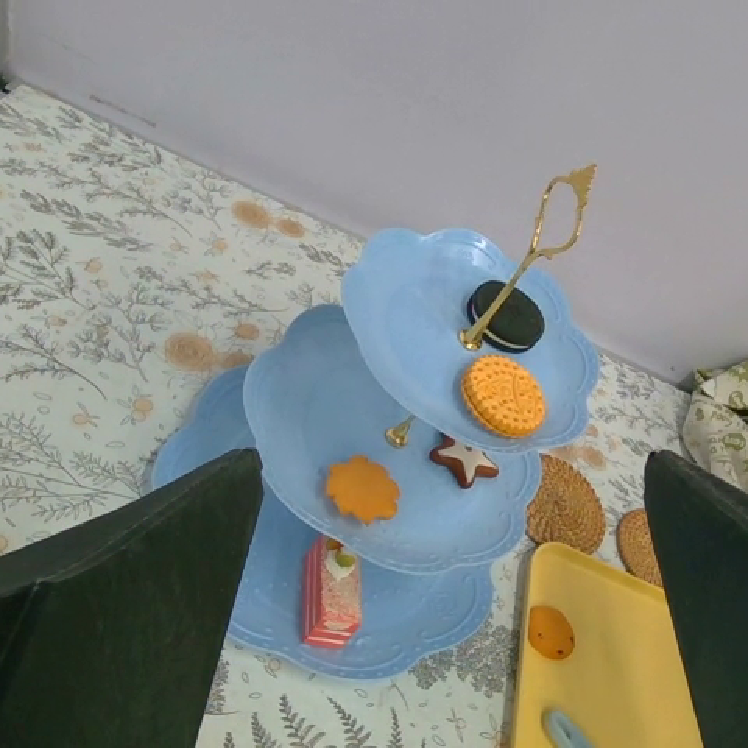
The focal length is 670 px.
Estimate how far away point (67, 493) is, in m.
0.416
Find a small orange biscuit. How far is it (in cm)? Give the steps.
Position in the image: (501, 388)
Endpoints: (471, 365), (536, 430)
Size in pixels = √((536 − 471)² + (430 − 365)²) = 92 px
True size ≈ 4.7 cm
Depth = focal length × true size / size in pixels = 670 × 4.7 / 92 = 34.2 cm
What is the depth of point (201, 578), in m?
0.116
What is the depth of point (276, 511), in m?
0.465
